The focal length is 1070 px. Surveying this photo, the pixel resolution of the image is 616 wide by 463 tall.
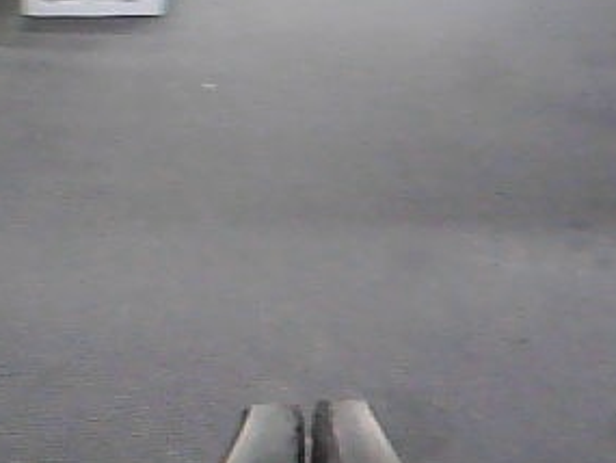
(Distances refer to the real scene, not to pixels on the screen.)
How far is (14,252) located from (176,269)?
100 millimetres

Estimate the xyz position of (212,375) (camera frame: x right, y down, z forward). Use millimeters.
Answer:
(-47, 71, 524)

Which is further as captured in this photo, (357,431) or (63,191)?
(63,191)

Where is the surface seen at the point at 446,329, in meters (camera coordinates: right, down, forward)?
(0.073, 0.052, 0.566)

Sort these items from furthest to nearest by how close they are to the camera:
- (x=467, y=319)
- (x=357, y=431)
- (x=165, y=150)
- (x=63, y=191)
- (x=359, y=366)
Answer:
(x=165, y=150), (x=63, y=191), (x=467, y=319), (x=359, y=366), (x=357, y=431)

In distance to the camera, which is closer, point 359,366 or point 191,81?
point 359,366

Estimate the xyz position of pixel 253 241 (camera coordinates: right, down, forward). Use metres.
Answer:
(-0.033, 0.006, 0.654)

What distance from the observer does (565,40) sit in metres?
1.05

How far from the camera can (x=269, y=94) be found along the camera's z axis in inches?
35.40

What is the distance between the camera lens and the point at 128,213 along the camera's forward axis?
0.69 meters

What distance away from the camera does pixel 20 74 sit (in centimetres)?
92.8

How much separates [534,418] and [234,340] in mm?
156

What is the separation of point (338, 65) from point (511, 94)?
0.16m

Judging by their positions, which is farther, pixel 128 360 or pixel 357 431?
pixel 128 360

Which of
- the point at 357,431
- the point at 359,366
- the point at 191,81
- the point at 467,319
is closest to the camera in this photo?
the point at 357,431

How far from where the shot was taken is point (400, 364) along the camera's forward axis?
0.54 m

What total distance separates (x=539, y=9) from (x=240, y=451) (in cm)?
110.1

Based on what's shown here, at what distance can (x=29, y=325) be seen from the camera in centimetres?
56.4

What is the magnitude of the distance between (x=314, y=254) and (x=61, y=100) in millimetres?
334

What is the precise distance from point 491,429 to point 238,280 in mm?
184

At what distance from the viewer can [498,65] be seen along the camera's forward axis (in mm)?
973

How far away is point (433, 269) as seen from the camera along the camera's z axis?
626mm

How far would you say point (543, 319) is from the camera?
1.889 ft
